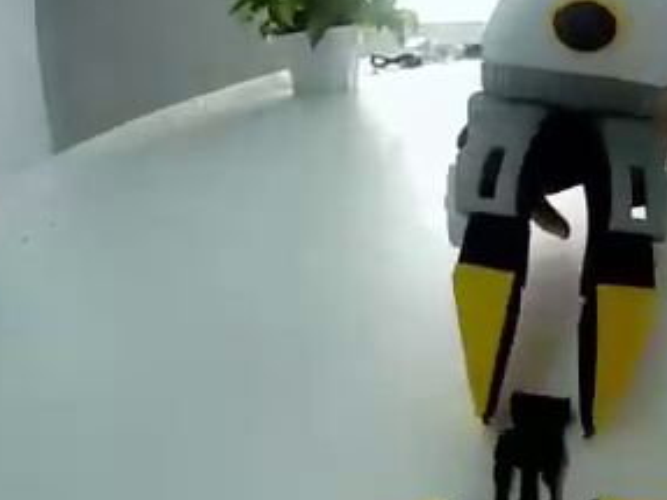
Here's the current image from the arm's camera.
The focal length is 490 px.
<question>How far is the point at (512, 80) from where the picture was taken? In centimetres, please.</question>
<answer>The camera is 17.4 cm from the point at (512, 80).</answer>
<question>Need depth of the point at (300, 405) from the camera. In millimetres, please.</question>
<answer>I'd estimate 169 mm.</answer>
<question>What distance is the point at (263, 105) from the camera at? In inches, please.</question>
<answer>It's about 33.6 in away.</answer>
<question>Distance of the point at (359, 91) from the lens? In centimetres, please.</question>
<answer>About 86.2 cm.</answer>
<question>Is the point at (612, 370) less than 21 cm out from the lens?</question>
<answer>yes</answer>
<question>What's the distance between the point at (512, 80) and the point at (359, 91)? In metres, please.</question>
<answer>They're about 0.722 m apart.</answer>
